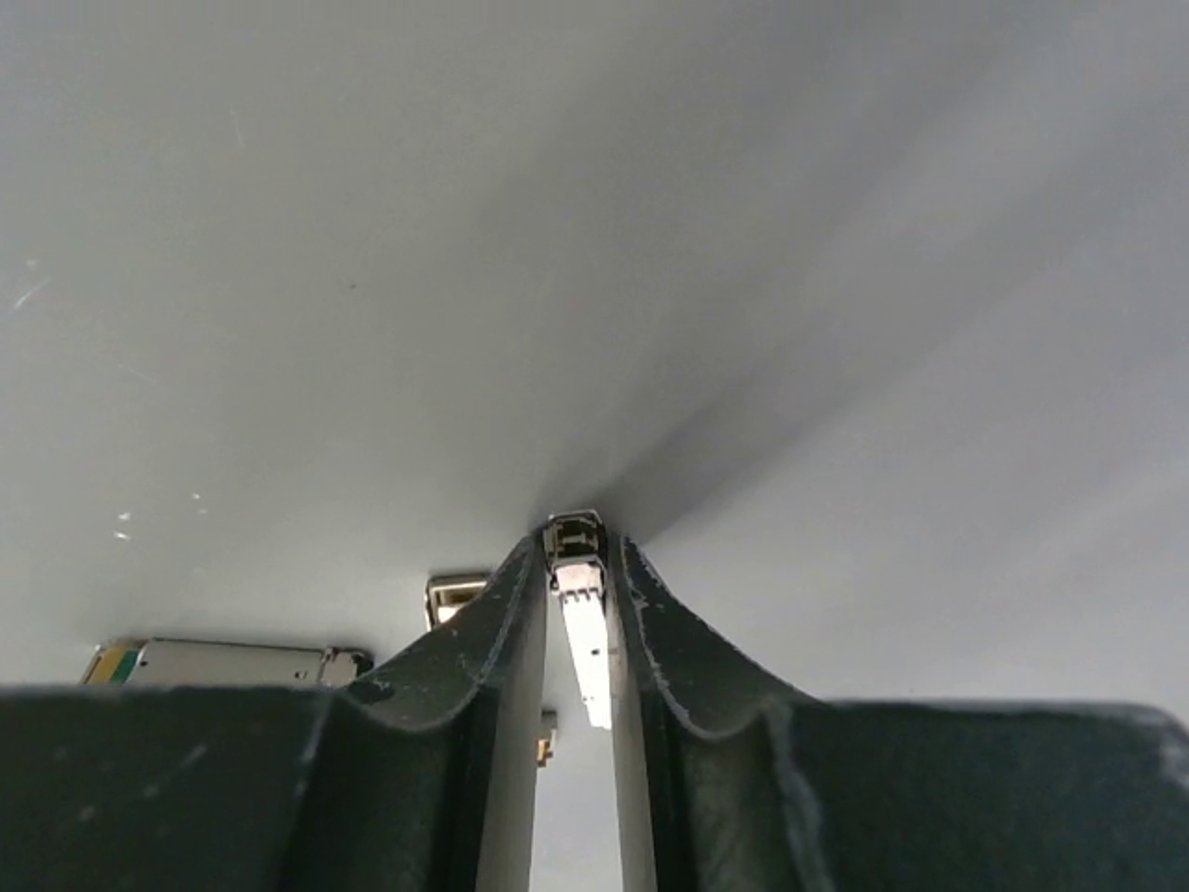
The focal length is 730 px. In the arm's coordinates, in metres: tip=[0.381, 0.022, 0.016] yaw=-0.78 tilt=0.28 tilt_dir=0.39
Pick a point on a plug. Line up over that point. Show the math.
Plug: at (584, 614)
Going straight down, the gripper lands at: (576, 550)
Offset right in the image ≈ 0.001 m
Offset up in the image ≈ -0.008 m
Image right, in the arm's axes = (cos(yaw), sin(yaw)) = (cos(-0.78), sin(-0.78)) = (0.711, -0.703)
Image up, in the arm's axes = (-sin(yaw), cos(yaw)) = (0.703, 0.711)
Move = offset right × image right + offset up × image up = 0.001 × (0.711, -0.703) + (-0.008) × (0.703, 0.711) = (-0.005, -0.006) m
Goal = tip + move = (0.381, 0.022) + (-0.005, -0.006) = (0.376, 0.016) m
Distance to move = √((-0.005)² + (-0.006)²) = 0.008 m
Already lined up (within 0.02 m)? 0.008 < 0.02, so yes
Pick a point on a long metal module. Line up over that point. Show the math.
Long metal module: at (225, 660)
Going straight down, the gripper lands at: (576, 550)
Offset right in the image ≈ -0.077 m
Offset up in the image ≈ -0.026 m
Image right, in the arm's axes = (cos(yaw), sin(yaw)) = (cos(-0.78), sin(-0.78)) = (0.711, -0.703)
Image up, in the arm's axes = (-sin(yaw), cos(yaw)) = (0.703, 0.711)
Move = offset right × image right + offset up × image up = -0.077 × (0.711, -0.703) + (-0.026) × (0.703, 0.711) = (-0.073, 0.036) m
Goal = tip + move = (0.381, 0.022) + (-0.073, 0.036) = (0.308, 0.058) m
Distance to move = √((-0.073)² + 0.036²) = 0.081 m
Already lined up (within 0.02 m)? 0.081 ≥ 0.02, so no
